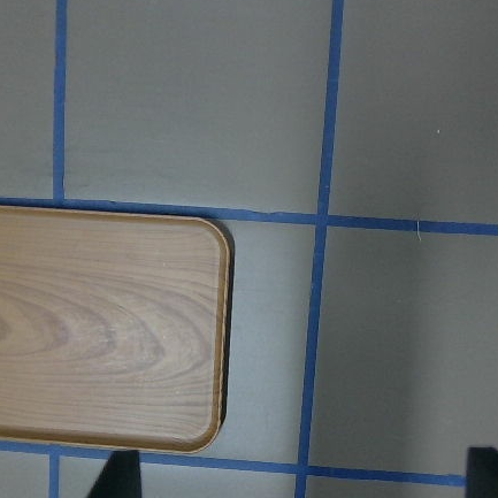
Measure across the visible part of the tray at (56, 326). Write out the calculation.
Physical size ~ 22.6 cm
Opposite edges: (53, 441), (67, 210)
Apparent size = sqrt((67 - 53)**2 + (441 - 210)**2) = 231 px
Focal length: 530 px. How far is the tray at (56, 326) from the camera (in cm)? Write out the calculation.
Depth = focal length * physical size / apparent size = 530 * 22.6 / 231 = 51.9 cm
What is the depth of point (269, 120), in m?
0.477
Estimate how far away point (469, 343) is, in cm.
49.3
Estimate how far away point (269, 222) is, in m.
0.487
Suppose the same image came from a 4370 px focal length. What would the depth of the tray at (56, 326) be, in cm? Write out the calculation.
Depth = focal length * physical size / apparent size = 4370 * 22.6 / 231 = 427.5 cm
